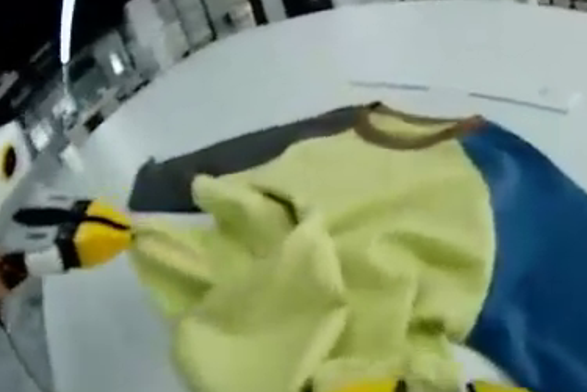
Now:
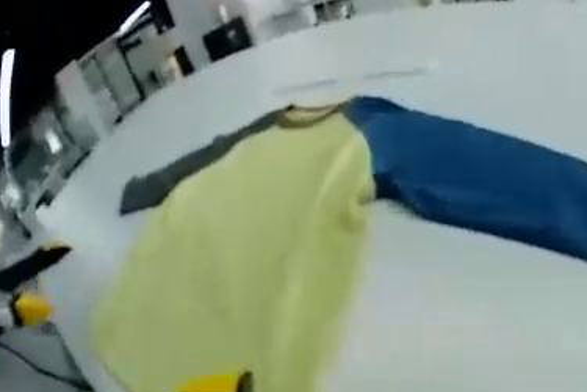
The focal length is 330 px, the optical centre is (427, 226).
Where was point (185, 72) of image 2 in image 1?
[259, 22]
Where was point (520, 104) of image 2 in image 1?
out of view
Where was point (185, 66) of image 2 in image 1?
[259, 16]
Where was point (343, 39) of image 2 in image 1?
[437, 24]
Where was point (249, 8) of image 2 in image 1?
out of view
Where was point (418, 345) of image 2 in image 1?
out of view
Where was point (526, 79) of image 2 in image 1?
out of view
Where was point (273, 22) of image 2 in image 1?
out of view
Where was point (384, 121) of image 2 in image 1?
[513, 199]
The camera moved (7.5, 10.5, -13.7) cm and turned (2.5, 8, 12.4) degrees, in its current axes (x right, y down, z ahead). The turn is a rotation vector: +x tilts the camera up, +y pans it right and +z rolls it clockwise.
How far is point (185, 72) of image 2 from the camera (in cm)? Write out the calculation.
In image 1: (259, 22)
Lens distortion: too large to triangulate
Depth by eye ≈ 252.8 cm
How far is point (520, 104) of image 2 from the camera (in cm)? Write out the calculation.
In image 1: out of view, so can't triangulate
Depth by eye ≈ 36.6 cm
